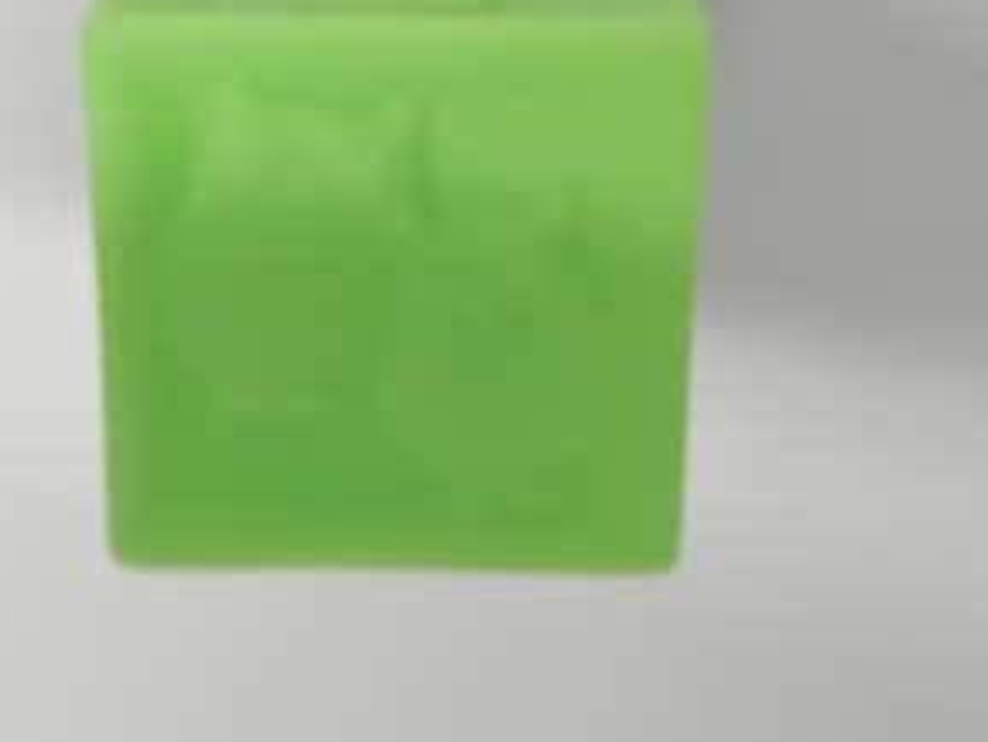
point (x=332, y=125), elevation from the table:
106mm
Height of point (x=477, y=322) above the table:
106mm
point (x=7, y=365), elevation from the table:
0mm
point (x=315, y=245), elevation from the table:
106mm
